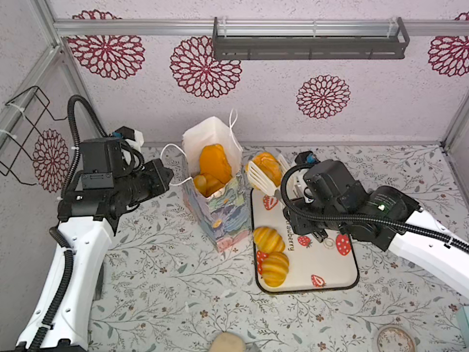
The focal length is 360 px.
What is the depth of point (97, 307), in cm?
88.9
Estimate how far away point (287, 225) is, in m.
1.037
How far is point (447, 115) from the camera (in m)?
1.203
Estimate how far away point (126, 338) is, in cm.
84.6
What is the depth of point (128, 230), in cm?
103.0
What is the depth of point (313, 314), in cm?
88.0
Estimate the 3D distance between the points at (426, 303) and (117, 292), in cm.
77.1
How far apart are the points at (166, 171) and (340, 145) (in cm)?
67.8
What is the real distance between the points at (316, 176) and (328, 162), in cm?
3.0
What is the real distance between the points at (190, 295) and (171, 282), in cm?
6.6
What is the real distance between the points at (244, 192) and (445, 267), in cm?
50.1
